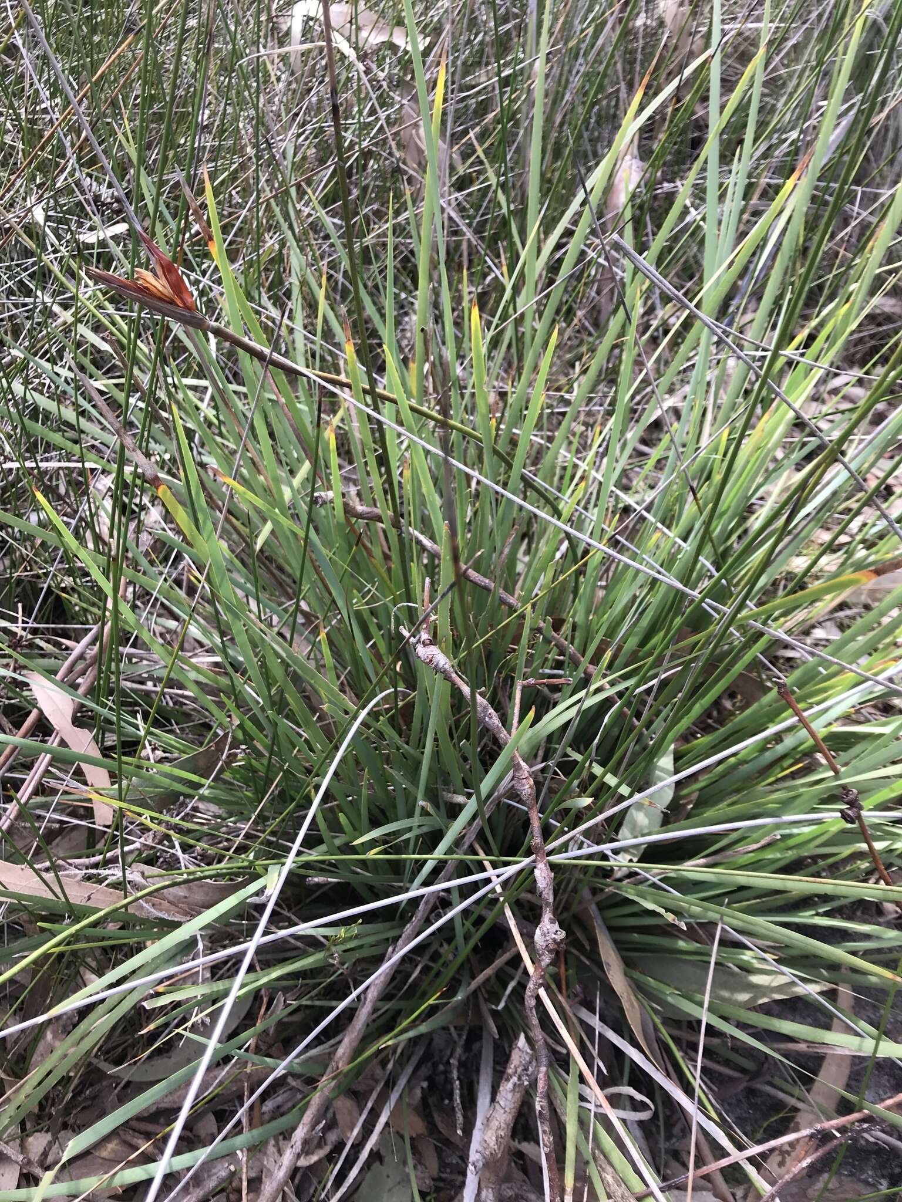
From the camera's point of view, is the point at column 494, row 974 or the point at column 17, row 588 farther away?
the point at column 17, row 588

I'd like the distance from the camera to the dead leaf fragment @ column 72, row 738.
49 cm

i need the depth for the point at column 449, row 776
46 cm

How far into the scene is the point at column 656, row 945, counting from the camera?
46 cm

Can you measure the point at column 449, row 776 to the dead leaf fragment @ column 72, row 738?
20 cm

